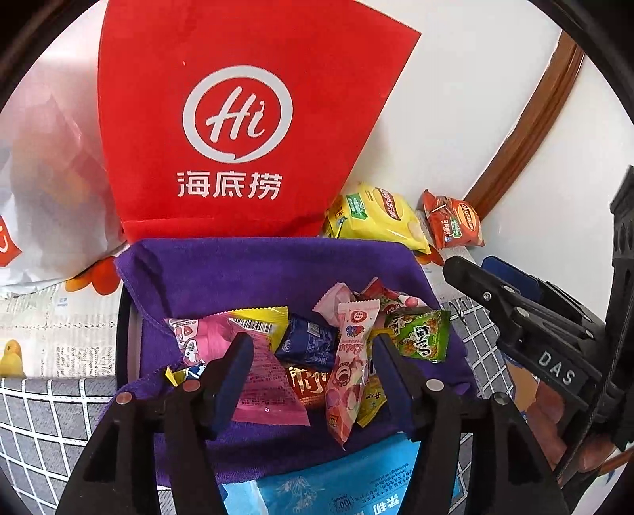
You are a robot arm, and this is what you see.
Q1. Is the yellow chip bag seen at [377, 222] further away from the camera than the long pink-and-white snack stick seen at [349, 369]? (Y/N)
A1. Y

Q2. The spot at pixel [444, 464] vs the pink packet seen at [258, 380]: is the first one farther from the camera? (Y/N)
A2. N

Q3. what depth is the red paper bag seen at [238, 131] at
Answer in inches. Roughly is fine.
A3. about 6 in

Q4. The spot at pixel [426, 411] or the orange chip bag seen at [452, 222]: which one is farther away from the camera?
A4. the orange chip bag seen at [452, 222]

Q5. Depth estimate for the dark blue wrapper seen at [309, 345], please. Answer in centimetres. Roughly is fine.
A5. about 19 cm

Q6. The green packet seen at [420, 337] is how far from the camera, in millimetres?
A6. about 218 mm

